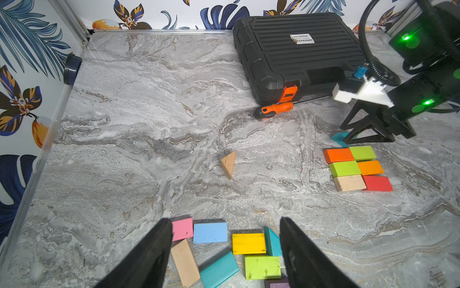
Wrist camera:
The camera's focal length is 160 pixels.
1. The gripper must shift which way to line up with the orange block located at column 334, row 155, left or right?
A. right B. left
A.
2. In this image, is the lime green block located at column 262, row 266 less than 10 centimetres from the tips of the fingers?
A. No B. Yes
A.
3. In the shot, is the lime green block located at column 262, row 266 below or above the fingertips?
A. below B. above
A.
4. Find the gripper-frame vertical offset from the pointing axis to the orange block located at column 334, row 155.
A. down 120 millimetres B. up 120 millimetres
A.
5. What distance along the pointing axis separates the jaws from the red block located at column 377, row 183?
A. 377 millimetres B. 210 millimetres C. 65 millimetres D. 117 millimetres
B.
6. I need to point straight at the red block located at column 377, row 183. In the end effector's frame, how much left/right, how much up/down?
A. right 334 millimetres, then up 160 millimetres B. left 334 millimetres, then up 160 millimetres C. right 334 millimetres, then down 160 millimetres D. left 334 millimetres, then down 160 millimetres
C.
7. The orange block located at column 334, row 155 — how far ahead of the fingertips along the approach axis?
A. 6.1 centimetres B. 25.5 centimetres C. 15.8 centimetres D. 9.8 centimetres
B.
